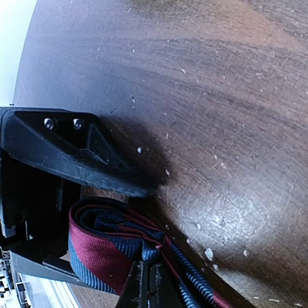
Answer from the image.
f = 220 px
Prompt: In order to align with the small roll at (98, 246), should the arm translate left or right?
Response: left

